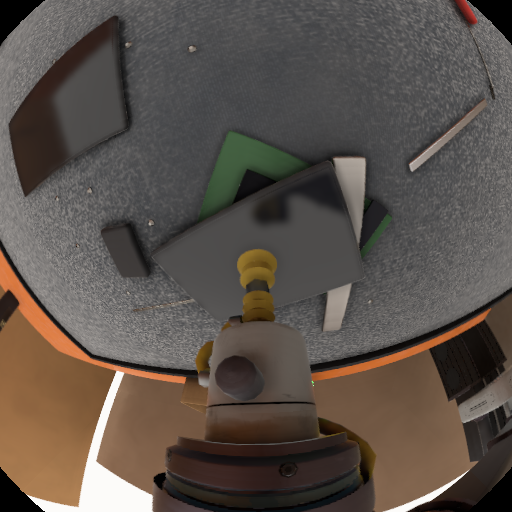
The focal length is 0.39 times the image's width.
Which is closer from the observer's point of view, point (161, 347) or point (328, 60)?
point (328, 60)

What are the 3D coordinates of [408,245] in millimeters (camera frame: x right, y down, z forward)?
(164, -11, 171)

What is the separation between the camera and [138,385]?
157.5 cm

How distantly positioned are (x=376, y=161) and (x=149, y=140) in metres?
0.186

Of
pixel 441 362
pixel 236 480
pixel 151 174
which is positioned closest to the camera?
pixel 236 480

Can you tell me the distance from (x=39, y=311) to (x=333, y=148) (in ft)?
3.091

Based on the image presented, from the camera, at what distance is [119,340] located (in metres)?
0.333

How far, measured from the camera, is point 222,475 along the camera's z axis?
0.075 feet

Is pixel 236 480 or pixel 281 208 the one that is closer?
pixel 236 480

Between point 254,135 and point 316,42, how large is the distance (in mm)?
93

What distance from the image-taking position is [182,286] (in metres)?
0.200

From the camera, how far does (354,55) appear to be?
8.1 centimetres

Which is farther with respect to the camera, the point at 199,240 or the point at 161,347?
the point at 161,347

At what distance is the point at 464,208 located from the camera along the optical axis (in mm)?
136

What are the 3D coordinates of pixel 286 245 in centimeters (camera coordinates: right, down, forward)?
(2.4, -0.8, 15.9)

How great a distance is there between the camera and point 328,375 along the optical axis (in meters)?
0.402

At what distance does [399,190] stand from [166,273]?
251 millimetres

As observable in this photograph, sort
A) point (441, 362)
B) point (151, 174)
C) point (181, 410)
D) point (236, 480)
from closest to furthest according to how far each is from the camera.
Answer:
1. point (236, 480)
2. point (151, 174)
3. point (441, 362)
4. point (181, 410)

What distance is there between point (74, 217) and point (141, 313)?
6.63 inches

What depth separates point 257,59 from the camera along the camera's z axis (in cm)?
9.2

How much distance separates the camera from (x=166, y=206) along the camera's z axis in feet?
0.534

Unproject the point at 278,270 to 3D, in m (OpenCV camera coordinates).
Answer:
(0.020, 0.013, 0.175)
